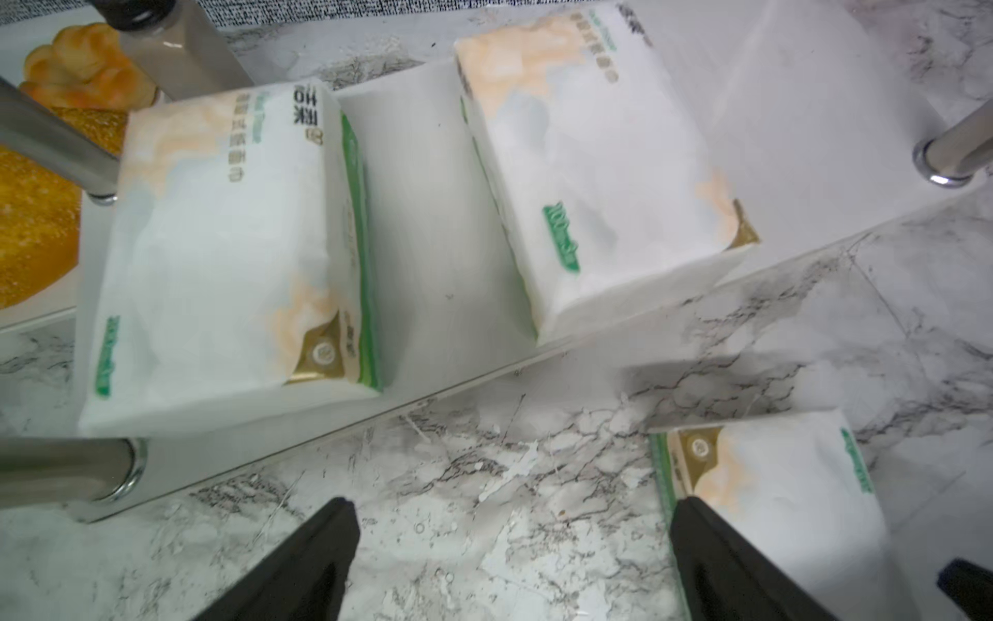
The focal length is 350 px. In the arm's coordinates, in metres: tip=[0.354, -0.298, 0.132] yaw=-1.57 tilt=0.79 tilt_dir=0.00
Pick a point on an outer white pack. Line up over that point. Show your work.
Outer white pack: at (232, 330)
Where the gripper would land: (505, 472)
Offset right in the image ≈ -0.094 m
Offset up in the image ≈ 0.051 m
Image right, in the arm's axes = (cos(yaw), sin(yaw)) = (cos(-1.57), sin(-1.57)) = (0.001, -1.000)
Image up, in the arm's axes = (-sin(yaw), cos(yaw)) = (1.000, 0.001)
Move = offset right × image right + offset up × image up = -0.094 × (0.001, -1.000) + 0.051 × (1.000, 0.001) = (0.051, 0.094) m
New position = tip + move = (0.354, -0.298) + (0.051, 0.094) = (0.405, -0.204) m
Distance to move = √(0.051² + 0.094²) = 0.107 m
Lined up before moving (within 0.02 m)? 0.107 ≥ 0.02, so no
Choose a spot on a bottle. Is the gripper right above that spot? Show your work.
Bottle: at (174, 44)
Where the gripper would land: (505, 472)
Offset right in the image ≈ -0.210 m
Offset up in the image ≈ 0.240 m
Image right, in the arm's axes = (cos(yaw), sin(yaw)) = (cos(-1.57), sin(-1.57)) = (0.001, -1.000)
Image up, in the arm's axes = (-sin(yaw), cos(yaw)) = (1.000, 0.001)
Move = offset right × image right + offset up × image up = -0.210 × (0.001, -1.000) + 0.240 × (1.000, 0.001) = (0.240, 0.210) m
New position = tip + move = (0.354, -0.298) + (0.240, 0.210) = (0.594, -0.088) m
Distance to move = √(0.240² + 0.210²) = 0.319 m
Lined up (within 0.02 m)? 0.319 ≥ 0.02, so no
